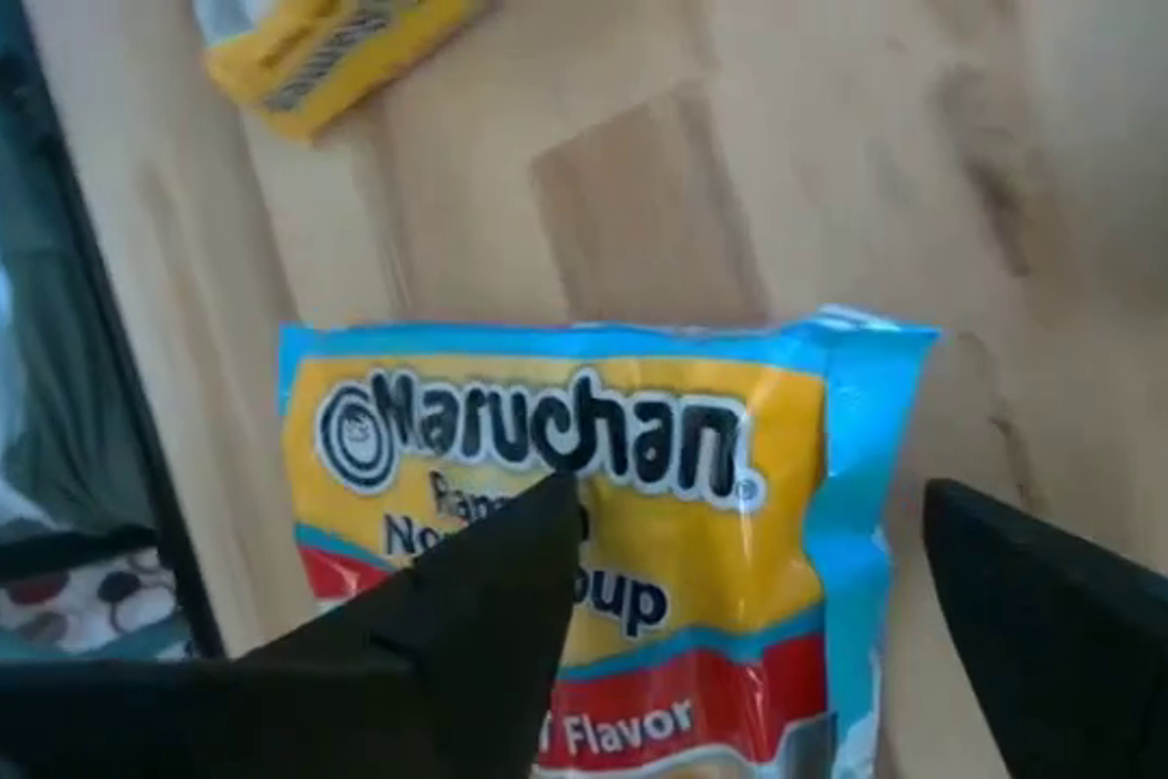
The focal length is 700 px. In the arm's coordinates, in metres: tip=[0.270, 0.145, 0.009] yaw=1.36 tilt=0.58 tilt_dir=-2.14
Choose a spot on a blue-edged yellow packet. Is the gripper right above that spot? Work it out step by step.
Blue-edged yellow packet: at (602, 531)
Spot straight below the gripper: (758, 509)
Gap right in the image ≈ -0.019 m
Gap up in the image ≈ -0.003 m
Image right, in the arm's axes = (cos(yaw), sin(yaw)) = (cos(1.36), sin(1.36)) = (0.209, 0.978)
Image up, in the arm's axes = (-sin(yaw), cos(yaw)) = (-0.978, 0.209)
Move = gap right × image right + gap up × image up = -0.019 × (0.209, 0.978) + (-0.003) × (-0.978, 0.209) = (-0.001, -0.019) m
Target = tip + move = (0.270, 0.145) + (-0.001, -0.019) = (0.269, 0.126) m
Distance to move = √((-0.001)² + (-0.019)²) = 0.019 m
Lined up (within 0.02 m)? 0.019 < 0.02, so yes
